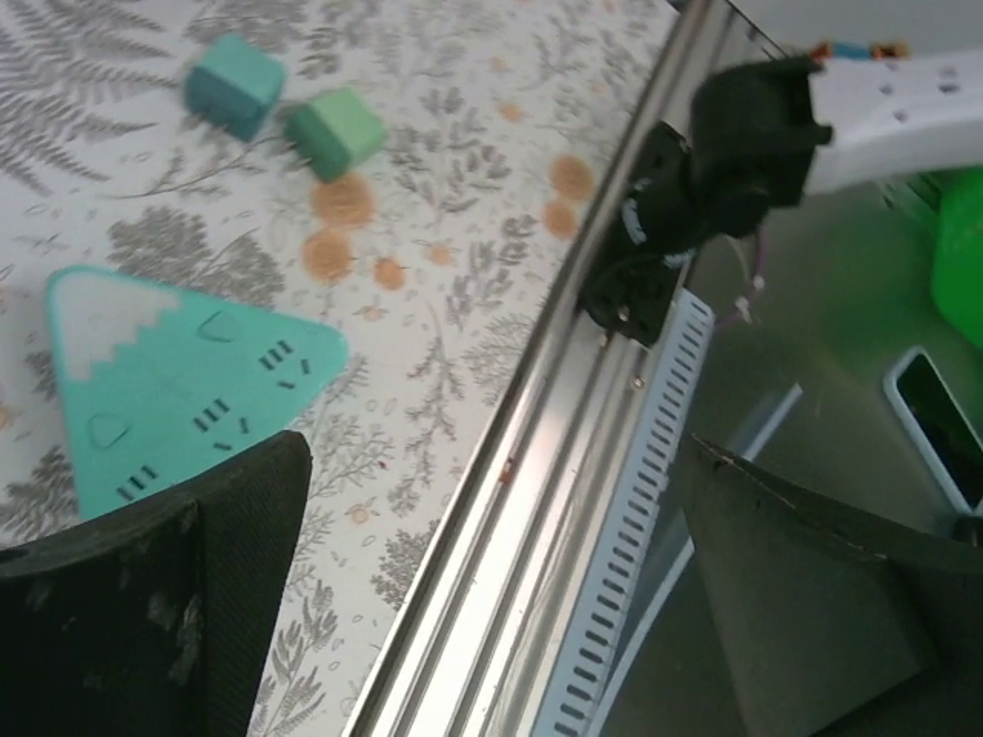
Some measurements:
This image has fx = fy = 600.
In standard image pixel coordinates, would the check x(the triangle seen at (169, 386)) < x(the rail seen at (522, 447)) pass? yes
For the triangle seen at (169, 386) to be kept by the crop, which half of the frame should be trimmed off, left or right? right
